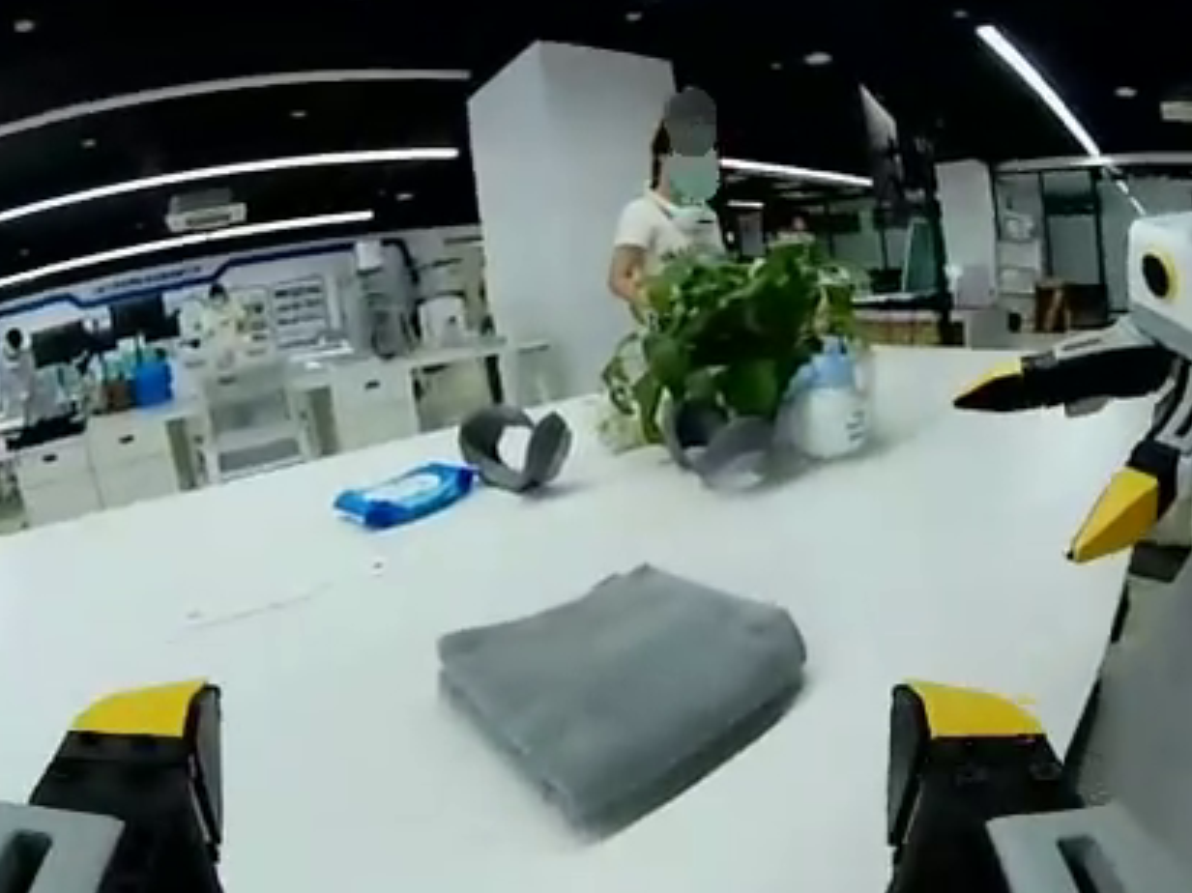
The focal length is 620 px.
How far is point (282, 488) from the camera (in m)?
0.935
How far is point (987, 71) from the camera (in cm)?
344.9
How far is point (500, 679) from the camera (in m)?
0.336
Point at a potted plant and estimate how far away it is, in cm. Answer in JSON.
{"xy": [720, 346], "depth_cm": 78.6}
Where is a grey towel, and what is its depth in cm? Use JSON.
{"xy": [616, 694], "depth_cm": 30.9}
